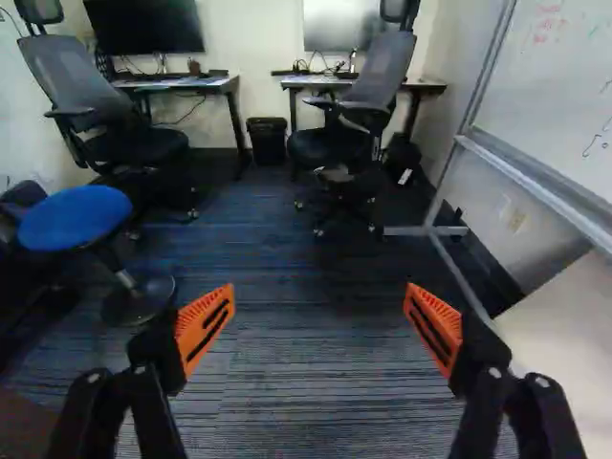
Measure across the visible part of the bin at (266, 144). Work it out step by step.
Actual size ~ 44.2 cm
Edge pixels: (266, 118), (266, 165)
Size in the image = 165 - 118 = 47 px
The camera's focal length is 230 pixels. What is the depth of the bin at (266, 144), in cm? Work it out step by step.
Distance from the camera = focal length * actual size / size in the image = 230 * 44.2 / 47 = 216.3 cm
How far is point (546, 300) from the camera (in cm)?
80.6
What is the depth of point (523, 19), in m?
0.726
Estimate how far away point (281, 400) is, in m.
0.844
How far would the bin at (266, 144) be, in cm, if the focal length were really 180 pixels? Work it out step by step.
Distance from the camera = focal length * actual size / size in the image = 180 * 44.2 / 47 = 169.3 cm
